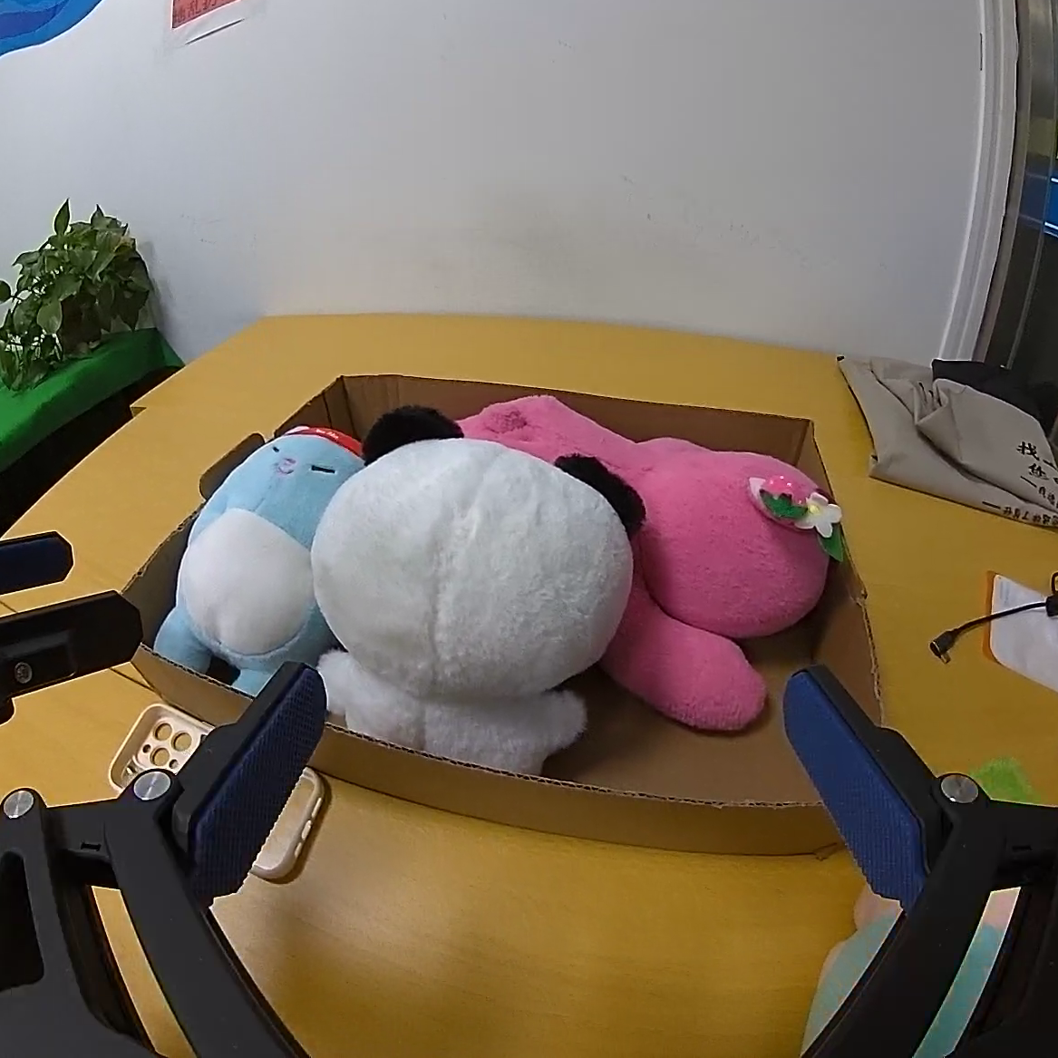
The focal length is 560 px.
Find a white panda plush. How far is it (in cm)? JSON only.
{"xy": [471, 596], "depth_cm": 21.2}
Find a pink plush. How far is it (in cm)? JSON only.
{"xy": [707, 550], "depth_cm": 29.6}
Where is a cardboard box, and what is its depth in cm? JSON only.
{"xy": [562, 795], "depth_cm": 20.6}
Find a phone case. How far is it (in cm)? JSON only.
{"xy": [154, 750], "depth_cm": 26.2}
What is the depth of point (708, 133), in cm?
67.4
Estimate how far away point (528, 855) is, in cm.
24.2
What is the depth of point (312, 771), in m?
0.268
